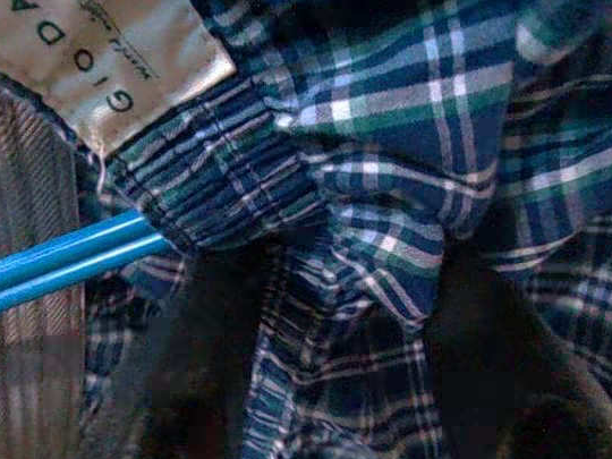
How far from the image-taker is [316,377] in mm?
101

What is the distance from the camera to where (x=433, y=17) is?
0.218 feet

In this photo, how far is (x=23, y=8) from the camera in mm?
59

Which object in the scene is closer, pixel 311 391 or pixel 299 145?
pixel 299 145

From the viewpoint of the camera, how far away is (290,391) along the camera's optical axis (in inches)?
3.98

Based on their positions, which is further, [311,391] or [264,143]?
[311,391]

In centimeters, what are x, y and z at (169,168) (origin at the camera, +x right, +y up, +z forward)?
(-2.1, 0.9, 7.1)

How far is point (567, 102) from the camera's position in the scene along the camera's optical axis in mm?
75

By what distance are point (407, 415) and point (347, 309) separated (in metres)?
0.035

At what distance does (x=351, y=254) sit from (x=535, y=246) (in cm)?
3.5

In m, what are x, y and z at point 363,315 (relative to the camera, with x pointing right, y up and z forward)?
(0.011, -0.017, 0.090)

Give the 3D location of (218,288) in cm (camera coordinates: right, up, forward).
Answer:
(-1.4, -0.9, 7.3)

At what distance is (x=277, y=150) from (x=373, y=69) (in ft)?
0.061

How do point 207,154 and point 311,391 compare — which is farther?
point 311,391

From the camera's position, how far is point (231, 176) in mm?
72

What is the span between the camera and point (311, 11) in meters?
0.070

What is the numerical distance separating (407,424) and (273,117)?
0.249ft

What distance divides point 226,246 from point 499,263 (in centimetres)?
5.0

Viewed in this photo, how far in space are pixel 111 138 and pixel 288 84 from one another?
0.091 ft

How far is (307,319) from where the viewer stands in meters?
0.092

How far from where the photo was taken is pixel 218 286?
0.073 metres
